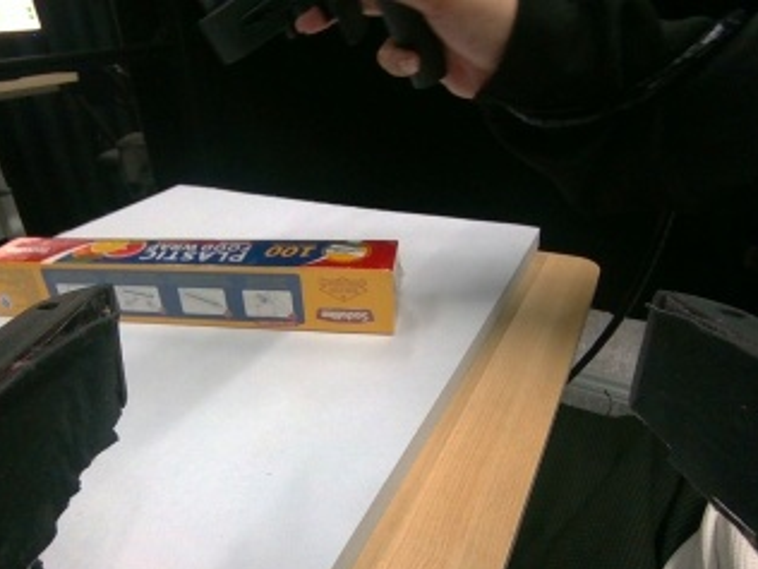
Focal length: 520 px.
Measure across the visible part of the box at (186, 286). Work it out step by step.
Real span ≈ 6.4 cm
Edge pixels: (186, 323), (187, 242)
Span in the image = √((187 - 186)² + (323 - 242)²) = 81 px
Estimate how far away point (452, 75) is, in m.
0.318
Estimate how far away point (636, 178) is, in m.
0.318
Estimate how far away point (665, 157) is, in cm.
30.7
